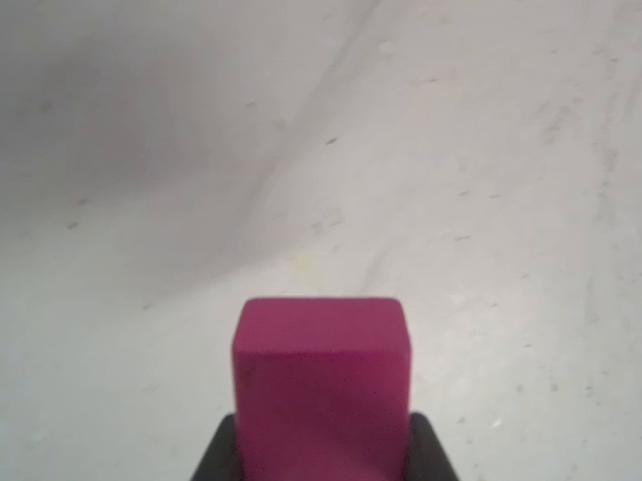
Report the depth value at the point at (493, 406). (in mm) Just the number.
187
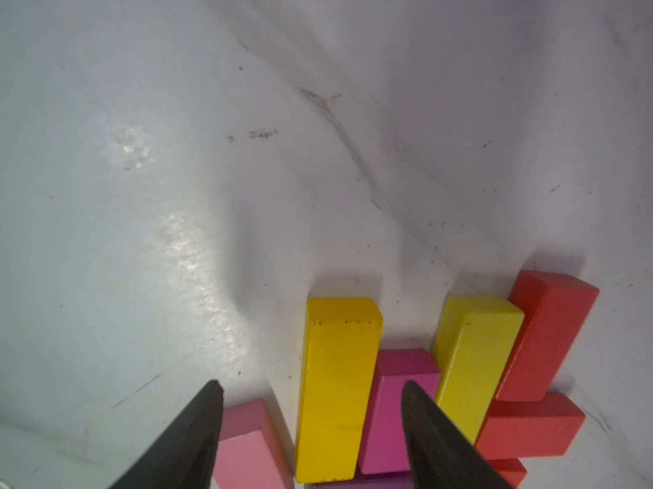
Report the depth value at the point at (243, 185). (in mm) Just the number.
98
